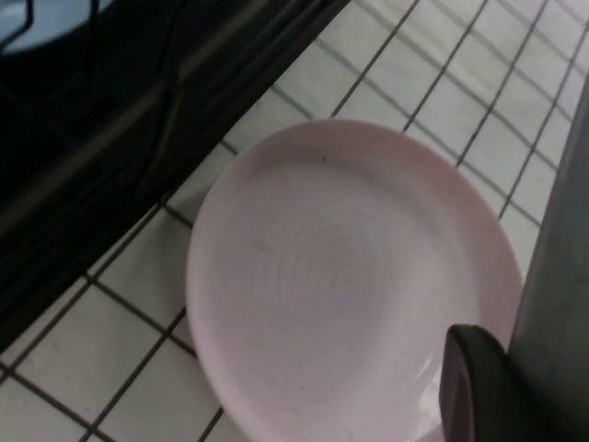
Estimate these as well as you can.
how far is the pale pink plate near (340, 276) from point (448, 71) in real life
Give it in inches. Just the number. 7.5
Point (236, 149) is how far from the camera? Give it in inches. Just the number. 12.3
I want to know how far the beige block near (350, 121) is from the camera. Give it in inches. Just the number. beige block not visible
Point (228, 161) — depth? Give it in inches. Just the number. 12.1
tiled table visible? yep
